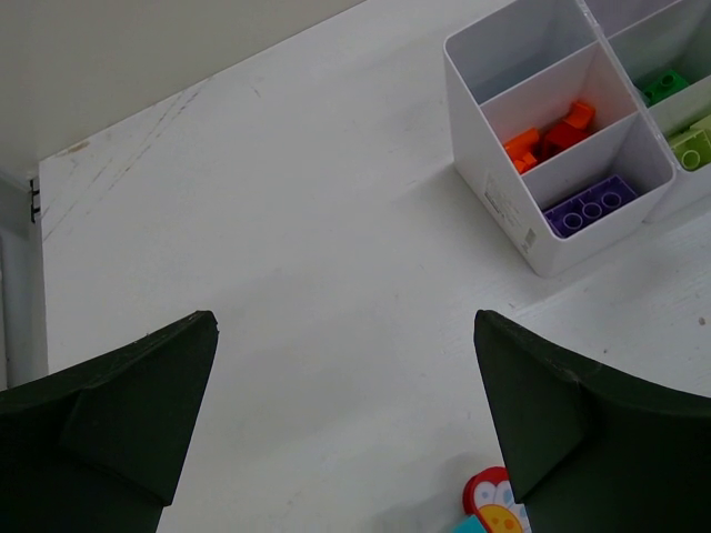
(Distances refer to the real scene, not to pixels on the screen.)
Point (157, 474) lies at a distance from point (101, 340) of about 0.368 metres.
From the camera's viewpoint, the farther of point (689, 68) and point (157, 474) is point (689, 68).
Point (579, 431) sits 0.079 metres from the camera.
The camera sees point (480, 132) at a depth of 0.305 metres.
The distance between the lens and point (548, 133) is 0.350 metres.
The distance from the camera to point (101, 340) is 0.419 metres.
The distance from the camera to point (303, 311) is 0.383 metres.
